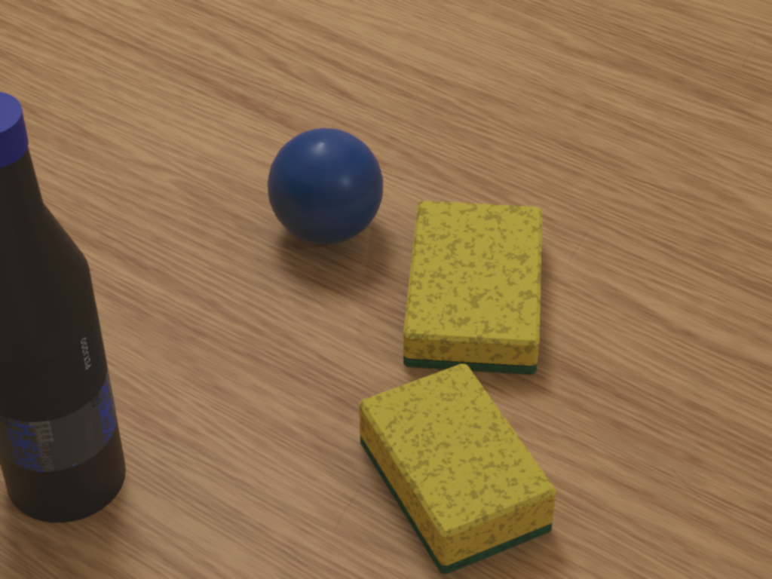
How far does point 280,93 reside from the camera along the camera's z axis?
40.64 inches

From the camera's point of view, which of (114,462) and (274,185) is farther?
(274,185)

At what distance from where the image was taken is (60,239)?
27.24 inches

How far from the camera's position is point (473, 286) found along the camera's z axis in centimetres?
86.7

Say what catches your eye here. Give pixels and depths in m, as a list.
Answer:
- sponge (456, 468): 0.767 m

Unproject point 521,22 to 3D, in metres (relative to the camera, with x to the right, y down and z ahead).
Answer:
(0.092, -0.183, 1.089)

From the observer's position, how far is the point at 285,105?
1023mm

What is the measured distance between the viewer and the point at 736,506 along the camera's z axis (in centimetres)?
79.1

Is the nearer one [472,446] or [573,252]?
[472,446]

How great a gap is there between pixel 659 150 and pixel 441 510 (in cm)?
33.9

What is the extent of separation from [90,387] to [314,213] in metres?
0.199

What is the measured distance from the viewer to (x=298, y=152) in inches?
35.05

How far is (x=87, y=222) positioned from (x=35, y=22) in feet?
0.701

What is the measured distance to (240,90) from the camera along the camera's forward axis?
1.035 meters

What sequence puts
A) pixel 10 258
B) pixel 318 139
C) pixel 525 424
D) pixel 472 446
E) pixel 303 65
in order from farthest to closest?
pixel 303 65 → pixel 318 139 → pixel 525 424 → pixel 472 446 → pixel 10 258

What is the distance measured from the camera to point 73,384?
2.380 ft

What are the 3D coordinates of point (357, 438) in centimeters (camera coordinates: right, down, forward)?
(-1.5, 7.7, 82.3)

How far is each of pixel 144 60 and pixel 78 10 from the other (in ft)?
0.256
